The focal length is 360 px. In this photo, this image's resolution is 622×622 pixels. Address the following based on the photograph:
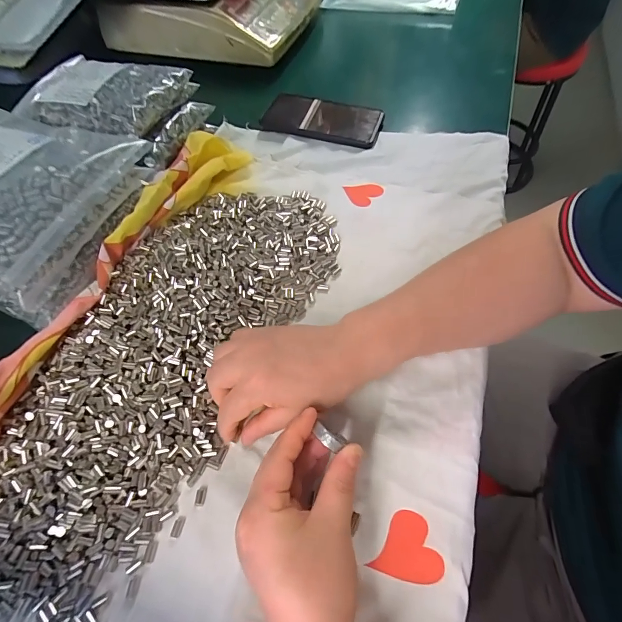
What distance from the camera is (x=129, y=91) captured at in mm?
409

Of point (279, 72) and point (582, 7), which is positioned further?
point (582, 7)

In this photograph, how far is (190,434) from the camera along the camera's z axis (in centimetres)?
28.7

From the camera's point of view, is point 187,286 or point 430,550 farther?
point 187,286

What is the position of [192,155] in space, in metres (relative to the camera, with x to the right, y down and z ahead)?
(-0.141, -0.185, 0.429)

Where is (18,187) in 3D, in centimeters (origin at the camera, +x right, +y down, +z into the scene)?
(-24.8, -10.5, 30.6)

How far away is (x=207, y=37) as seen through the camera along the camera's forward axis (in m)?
0.583

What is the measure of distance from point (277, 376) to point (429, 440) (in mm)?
132

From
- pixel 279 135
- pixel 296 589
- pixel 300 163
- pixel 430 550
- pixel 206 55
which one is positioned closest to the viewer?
pixel 296 589

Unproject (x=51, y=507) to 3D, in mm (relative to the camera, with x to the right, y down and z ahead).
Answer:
(-185, 140, 256)

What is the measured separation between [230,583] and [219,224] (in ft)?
1.064

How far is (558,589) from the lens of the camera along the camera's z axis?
0.335 m

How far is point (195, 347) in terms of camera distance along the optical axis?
1.062 feet

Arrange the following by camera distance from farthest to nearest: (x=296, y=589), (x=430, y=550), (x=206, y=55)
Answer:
1. (x=206, y=55)
2. (x=430, y=550)
3. (x=296, y=589)

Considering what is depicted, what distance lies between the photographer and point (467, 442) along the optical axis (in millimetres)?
278

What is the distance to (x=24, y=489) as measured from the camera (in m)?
0.262

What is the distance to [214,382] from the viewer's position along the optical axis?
0.271 meters

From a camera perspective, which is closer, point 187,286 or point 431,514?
point 431,514

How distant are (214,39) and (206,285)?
0.475m

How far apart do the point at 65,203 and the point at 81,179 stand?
31 mm

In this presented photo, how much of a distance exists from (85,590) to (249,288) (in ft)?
0.842

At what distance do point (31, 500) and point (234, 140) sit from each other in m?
0.461

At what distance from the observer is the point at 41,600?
24.0 cm
